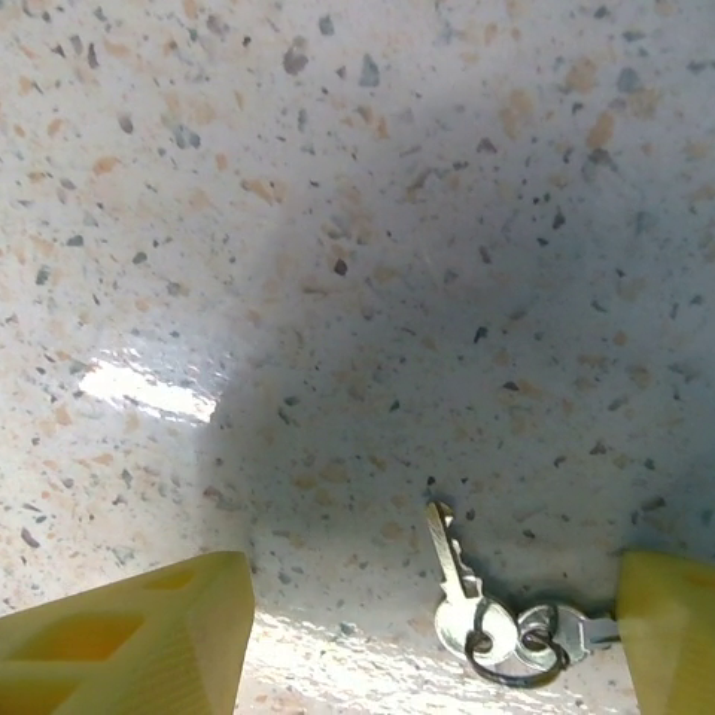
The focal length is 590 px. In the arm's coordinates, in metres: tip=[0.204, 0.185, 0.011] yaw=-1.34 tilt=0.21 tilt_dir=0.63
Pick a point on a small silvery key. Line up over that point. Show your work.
Small silvery key: at (450, 554)
Going straight down, the gripper lands at: (435, 569)
Error right in the picture ≈ 0.003 m
Error up in the picture ≈ 0.002 m
Picture right, in the arm's axes = (cos(yaw), sin(yaw)) = (cos(-1.34), sin(-1.34)) = (0.229, -0.973)
Picture up, in the arm's axes = (-sin(yaw), cos(yaw)) = (0.973, 0.229)
Move = error right × picture right + error up × picture up = 0.003 × (0.229, -0.973) + 0.002 × (0.973, 0.229) = (0.003, -0.002) m
Target = tip + move = (0.204, 0.185) + (0.003, -0.002) = (0.207, 0.183) m
Distance to move = √(0.003² + (-0.002)²) = 0.004 m
Lined up before the move (within 0.02 m)? 0.004 < 0.02, so yes
